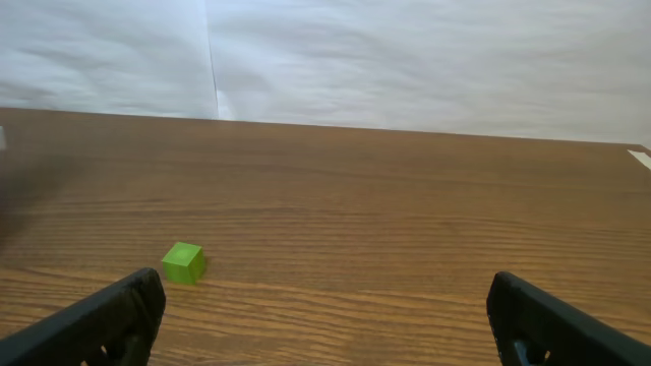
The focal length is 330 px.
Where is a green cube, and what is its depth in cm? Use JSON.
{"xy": [184, 262], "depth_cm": 29.7}
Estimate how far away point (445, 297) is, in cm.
30.9
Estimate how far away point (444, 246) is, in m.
0.369
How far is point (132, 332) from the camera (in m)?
0.086
